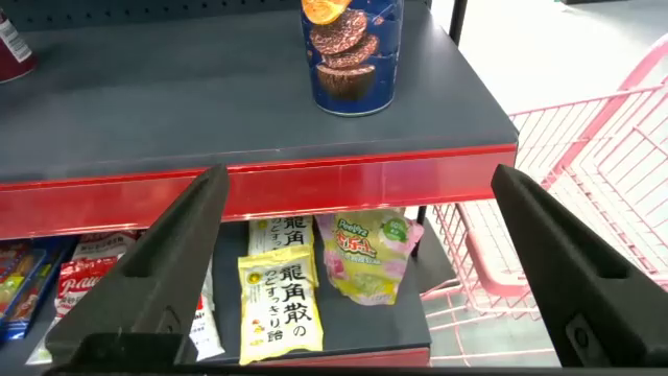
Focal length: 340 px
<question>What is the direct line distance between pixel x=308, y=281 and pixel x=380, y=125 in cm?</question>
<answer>31.1 cm</answer>
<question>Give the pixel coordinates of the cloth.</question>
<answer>I can't see the cloth here.</answer>
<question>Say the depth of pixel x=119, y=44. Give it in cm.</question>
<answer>37.5 cm</answer>
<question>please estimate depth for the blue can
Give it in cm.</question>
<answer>21.9 cm</answer>
